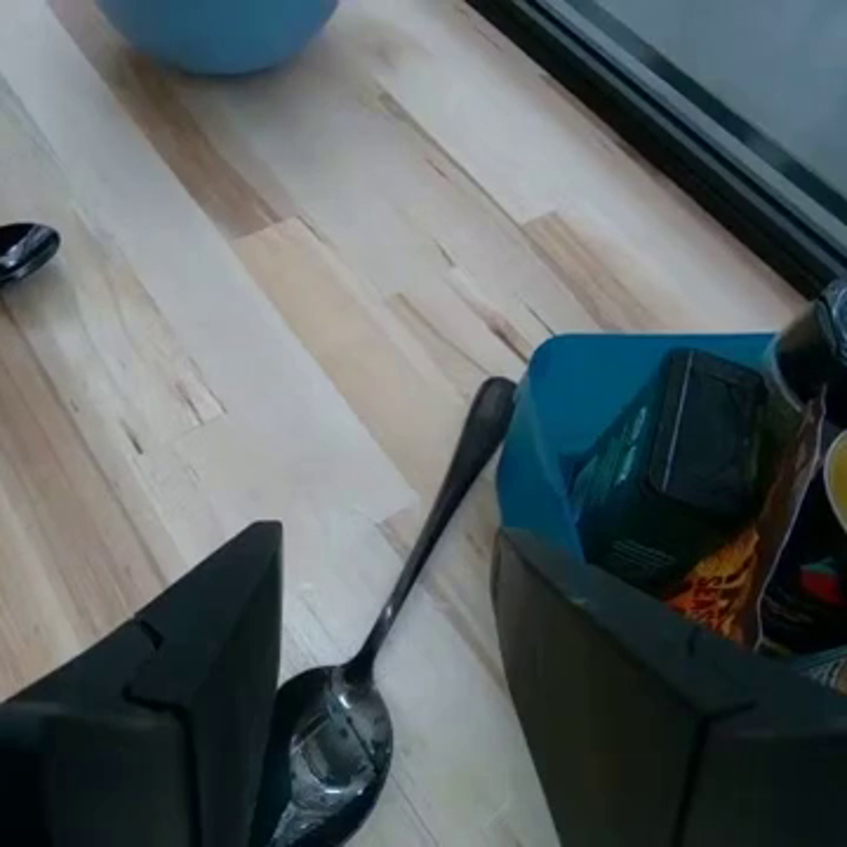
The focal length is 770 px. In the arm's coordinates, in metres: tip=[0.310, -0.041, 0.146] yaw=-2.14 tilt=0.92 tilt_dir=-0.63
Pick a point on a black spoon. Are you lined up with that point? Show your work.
Black spoon: at (328, 756)
Going straight down, the gripper lands at: (320, 739)
Gap right in the picture: about 0.003 m
Gap up in the picture: about -0.004 m
Picture right, in the arm's axes = (cos(yaw), sin(yaw)) = (cos(-2.14), sin(-2.14)) = (-0.539, -0.842)
Picture up, in the arm's axes = (-sin(yaw), cos(yaw)) = (0.842, -0.539)
Move = gap right * picture right + gap up * picture up = 0.003 * (-0.539, -0.842) + (-0.004) * (0.842, -0.539) = (-0.005, 0.000) m
New position = tip + move = (0.310, -0.041) + (-0.005, 0.000) = (0.305, -0.041) m
Length of the move = sqrt((-0.005)^2 + 0.000^2) = 0.005 m
Lined up (within 0.02 m)? 0.005 < 0.02, so yes
